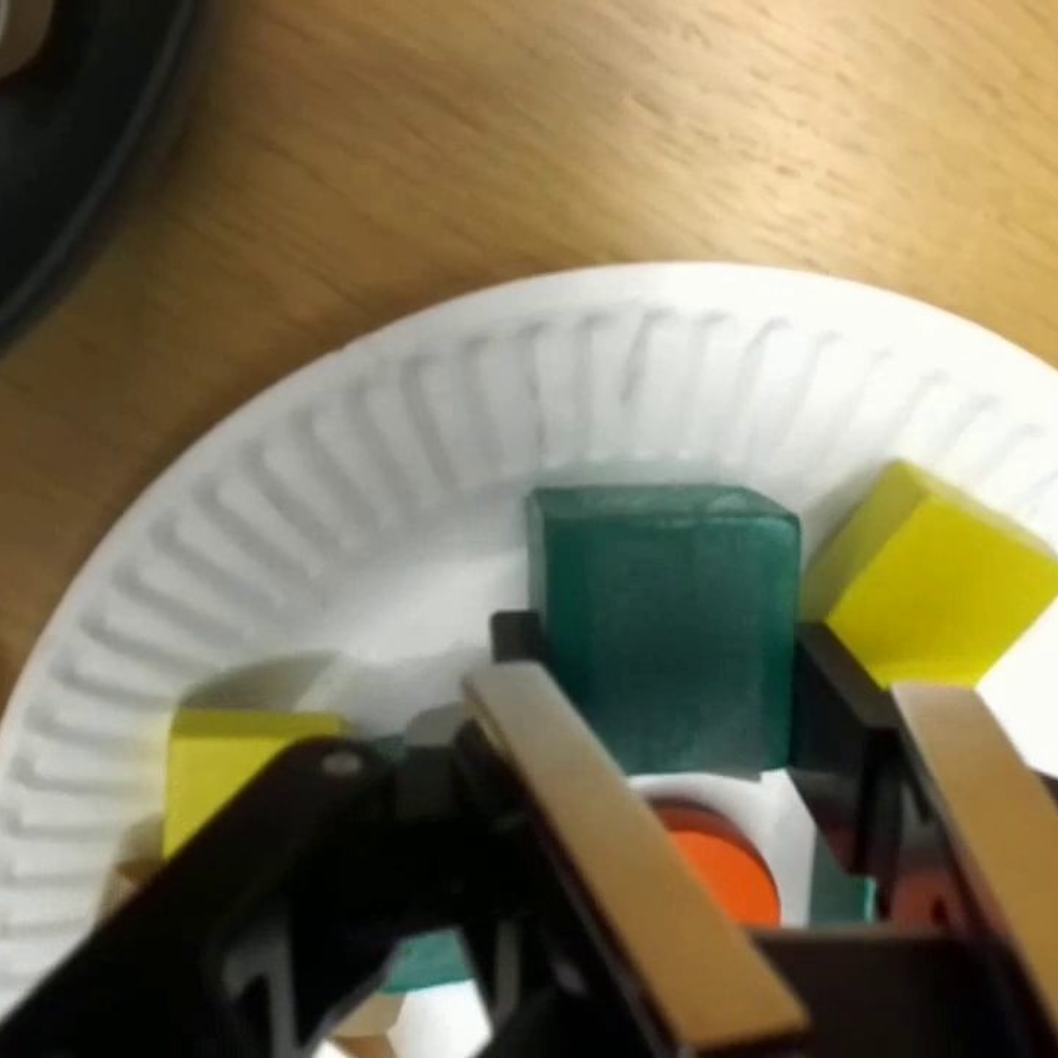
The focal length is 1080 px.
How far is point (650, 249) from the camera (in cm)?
17.7
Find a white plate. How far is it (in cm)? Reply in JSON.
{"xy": [318, 545], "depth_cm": 17.5}
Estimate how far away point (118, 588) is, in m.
0.167
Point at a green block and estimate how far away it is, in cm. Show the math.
Location: (663, 560)
Edges: (545, 630), (794, 630)
Apparent size = 794 - 545 = 249 px
True size: about 3.6 cm
Distance from the camera = focal length * true size / apparent size = 1080 * 3.6 / 249 = 15.6 cm
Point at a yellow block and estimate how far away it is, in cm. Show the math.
Location: (930, 578)
Edges: (851, 516), (1004, 651)
Apparent size = sqrt((1004 - 851)^2 + (651 - 516)^2) = 204 px
True size: about 3.1 cm
Distance from the camera = focal length * true size / apparent size = 1080 * 3.1 / 204 = 16.4 cm
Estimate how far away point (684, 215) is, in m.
0.176
